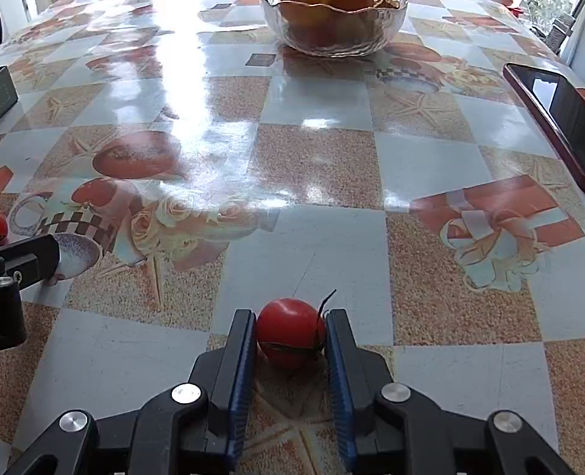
<question>please estimate depth for the point at <26, 32>
(in centimeters)</question>
<answer>40.0 centimetres</answer>
<question>please estimate depth for the small red stemmed tomato at pixel <290, 330>
(in centimeters)</question>
<answer>11.2 centimetres</answer>
<question>please estimate depth for the point at <441, 80>
(in centimeters)</question>
<answer>25.6 centimetres</answer>
<question>please estimate depth for the point at <91, 177>
(in centimeters)</question>
<answer>18.1 centimetres</answer>
<question>please estimate depth for the point at <283, 362>
(in centimeters)</question>
<answer>11.6 centimetres</answer>
<question>please estimate depth for the point at <465, 202>
(in centimeters)</question>
<answer>17.1 centimetres</answer>
<question>Identify whichever of the point at <502, 53> and the point at <358, 169> lies farther from the camera.</question>
<answer>the point at <502, 53></answer>
<question>Please compute the straight-line distance between the small red stemmed tomato at pixel <290, 330> and the point at <91, 177>. (in centimeters)</question>
<answer>14.3 centimetres</answer>
